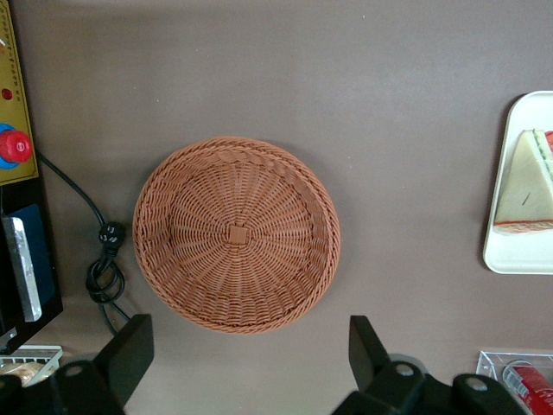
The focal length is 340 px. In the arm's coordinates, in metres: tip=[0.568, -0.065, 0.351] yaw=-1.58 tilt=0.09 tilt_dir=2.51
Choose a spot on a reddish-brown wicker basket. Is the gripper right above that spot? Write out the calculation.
Reddish-brown wicker basket: at (235, 234)
Going straight down, the gripper lands at: (281, 192)
Error right in the picture ≈ -0.070 m
Error up in the picture ≈ -0.065 m
Picture right, in the arm's axes = (cos(yaw), sin(yaw)) = (cos(-1.58), sin(-1.58)) = (-0.009, -1.000)
Picture up, in the arm's axes = (-sin(yaw), cos(yaw)) = (1.000, -0.009)
Move = error right × picture right + error up × picture up = -0.070 × (-0.009, -1.000) + (-0.065) × (1.000, -0.009) = (-0.064, 0.071) m
Goal = tip + move = (0.568, -0.065) + (-0.064, 0.071) = (0.504, 0.006) m
Length of the move = √((-0.064)² + 0.071²) = 0.096 m
Lined up (within 0.02 m)? 0.096 ≥ 0.02, so no
